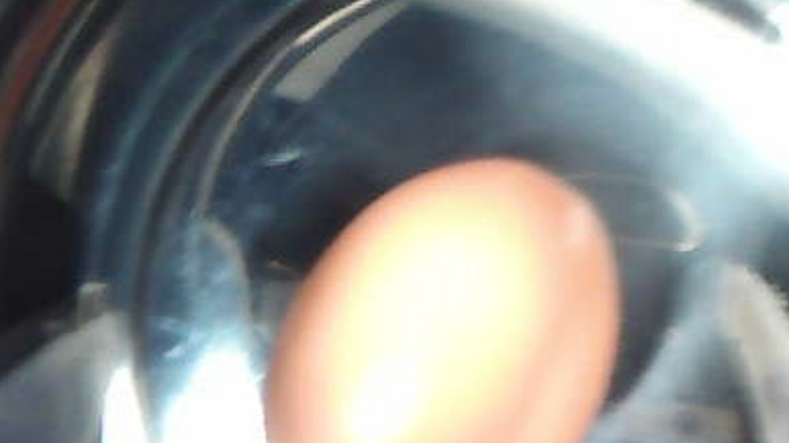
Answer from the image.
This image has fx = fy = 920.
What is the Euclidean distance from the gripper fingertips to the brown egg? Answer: 2.6 centimeters
